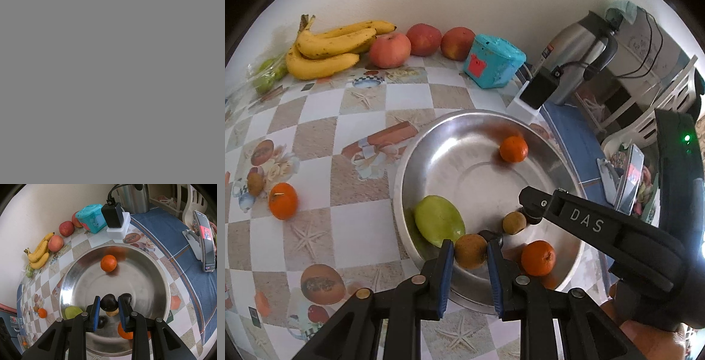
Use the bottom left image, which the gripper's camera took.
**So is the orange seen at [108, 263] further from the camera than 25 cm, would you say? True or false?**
False.

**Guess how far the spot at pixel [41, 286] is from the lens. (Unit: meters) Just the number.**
0.261

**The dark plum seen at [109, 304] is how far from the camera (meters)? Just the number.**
0.109

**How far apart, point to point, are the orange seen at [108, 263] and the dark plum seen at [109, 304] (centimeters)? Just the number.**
8.4

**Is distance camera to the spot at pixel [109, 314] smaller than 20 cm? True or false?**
True.

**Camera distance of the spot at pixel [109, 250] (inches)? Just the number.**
7.1

